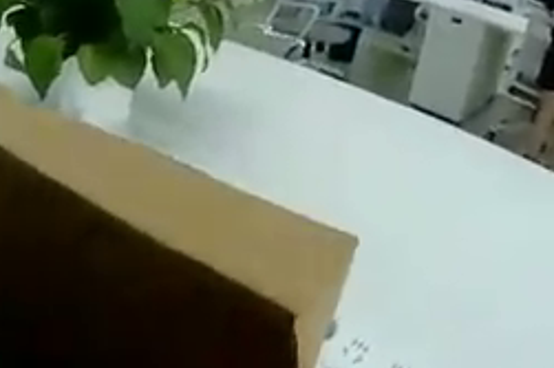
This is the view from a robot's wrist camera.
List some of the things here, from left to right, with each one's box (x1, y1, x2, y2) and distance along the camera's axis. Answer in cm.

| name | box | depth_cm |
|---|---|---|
| white office chair | [258, 2, 322, 59] | 297.8 |
| white office chair | [302, 20, 355, 79] | 300.9 |
| white cabinet | [408, 9, 512, 123] | 282.0 |

